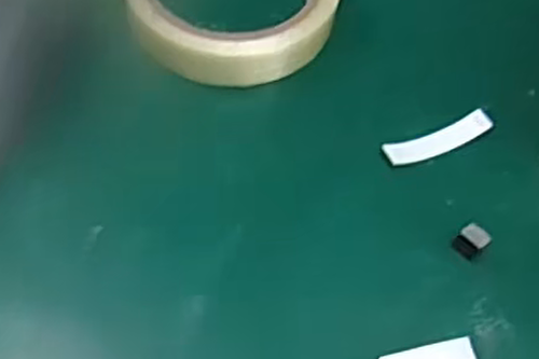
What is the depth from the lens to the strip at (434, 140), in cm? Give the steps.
Edge pixels: (387, 160), (492, 121)
Actual size across the view ≈ 4.8 cm
Size in the image = sqrt((492 - 387)^2 + (160 - 121)^2) = 112 px
Focal length ≈ 760 px
Depth = focal length * actual size / size in the image = 760 * 4.8 / 112 = 32.6 cm
